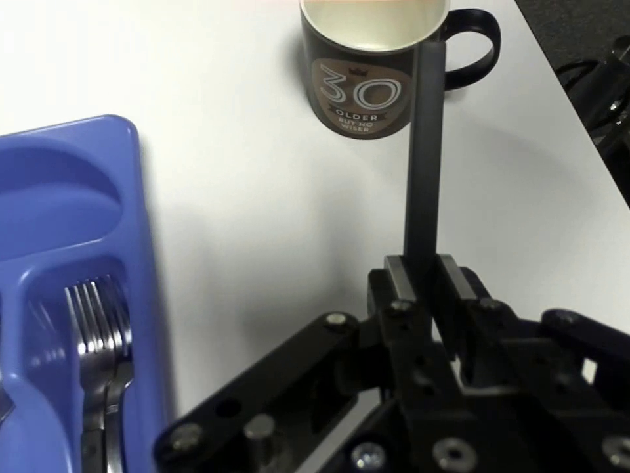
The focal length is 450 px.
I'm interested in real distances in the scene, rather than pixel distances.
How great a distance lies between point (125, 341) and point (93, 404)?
0.04 m

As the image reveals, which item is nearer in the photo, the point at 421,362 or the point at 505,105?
the point at 421,362

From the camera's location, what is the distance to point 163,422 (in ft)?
0.75

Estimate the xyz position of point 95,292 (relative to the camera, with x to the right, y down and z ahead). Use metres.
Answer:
(-0.130, 0.033, 0.272)

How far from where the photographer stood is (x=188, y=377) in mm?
275

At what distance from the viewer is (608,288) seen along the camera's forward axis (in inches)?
11.12

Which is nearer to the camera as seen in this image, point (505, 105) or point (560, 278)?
point (560, 278)

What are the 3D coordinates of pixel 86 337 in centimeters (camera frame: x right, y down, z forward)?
(-13.5, 6.0, 27.2)

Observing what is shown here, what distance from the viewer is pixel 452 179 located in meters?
0.32

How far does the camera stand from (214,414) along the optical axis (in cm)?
9.0

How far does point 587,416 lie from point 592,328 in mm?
45

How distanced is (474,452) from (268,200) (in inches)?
10.28

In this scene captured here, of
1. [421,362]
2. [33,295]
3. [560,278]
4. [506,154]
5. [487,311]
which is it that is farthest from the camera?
[506,154]

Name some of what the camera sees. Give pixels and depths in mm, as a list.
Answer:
- spoon (424, 150): 165 mm
- mug (361, 98): 289 mm

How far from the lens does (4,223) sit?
0.32 m

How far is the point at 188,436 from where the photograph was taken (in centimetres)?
8.4

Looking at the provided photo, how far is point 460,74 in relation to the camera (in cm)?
31.3

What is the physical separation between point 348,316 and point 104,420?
7.97 inches
